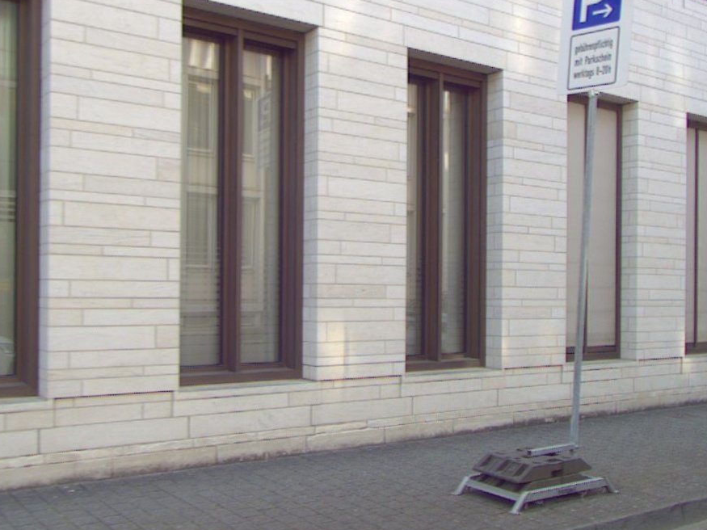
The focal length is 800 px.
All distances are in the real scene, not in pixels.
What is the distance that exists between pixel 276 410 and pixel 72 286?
82.0 inches

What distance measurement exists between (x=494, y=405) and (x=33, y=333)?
4888 millimetres

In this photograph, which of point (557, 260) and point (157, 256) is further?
point (557, 260)

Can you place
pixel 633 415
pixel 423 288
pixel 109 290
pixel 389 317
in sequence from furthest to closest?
1. pixel 633 415
2. pixel 423 288
3. pixel 389 317
4. pixel 109 290

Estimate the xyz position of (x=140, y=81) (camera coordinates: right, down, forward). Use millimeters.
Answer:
(-1632, -1352, 5983)

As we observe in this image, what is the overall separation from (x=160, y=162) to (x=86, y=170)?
60 cm

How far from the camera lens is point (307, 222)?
279 inches

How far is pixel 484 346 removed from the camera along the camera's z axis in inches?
340

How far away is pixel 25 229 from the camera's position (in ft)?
18.5

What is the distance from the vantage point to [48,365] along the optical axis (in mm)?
5518

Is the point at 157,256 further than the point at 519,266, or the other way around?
the point at 519,266

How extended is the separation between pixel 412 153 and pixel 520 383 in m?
2.65

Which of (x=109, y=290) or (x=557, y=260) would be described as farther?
(x=557, y=260)

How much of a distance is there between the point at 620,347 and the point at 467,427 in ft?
9.88

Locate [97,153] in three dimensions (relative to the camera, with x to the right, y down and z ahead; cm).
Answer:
(-191, -80, 577)

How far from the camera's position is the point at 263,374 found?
6.93m

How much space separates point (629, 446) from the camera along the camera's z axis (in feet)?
24.7

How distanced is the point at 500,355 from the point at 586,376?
149 centimetres

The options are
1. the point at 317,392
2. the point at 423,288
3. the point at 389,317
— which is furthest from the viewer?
the point at 423,288

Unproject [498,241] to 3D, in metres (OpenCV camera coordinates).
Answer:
(1.50, -0.24, 8.60)

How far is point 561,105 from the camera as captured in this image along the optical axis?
31.5 feet

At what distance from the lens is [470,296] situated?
28.5ft

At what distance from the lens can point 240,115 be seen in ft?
23.7
